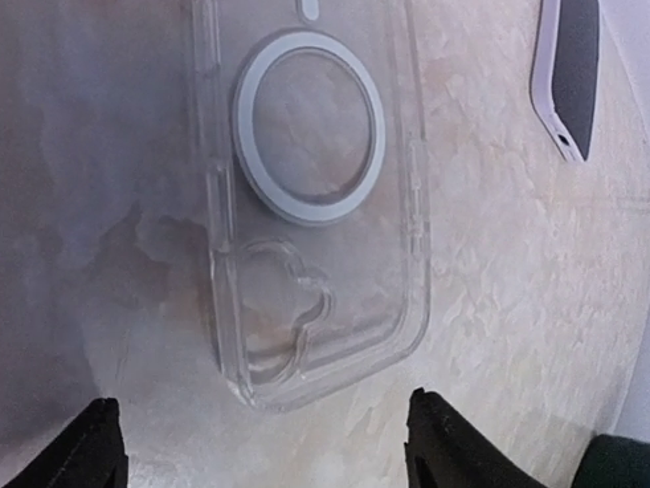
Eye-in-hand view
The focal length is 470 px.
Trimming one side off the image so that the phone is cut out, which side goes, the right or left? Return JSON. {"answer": "right"}
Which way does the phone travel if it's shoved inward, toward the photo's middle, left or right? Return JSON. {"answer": "left"}
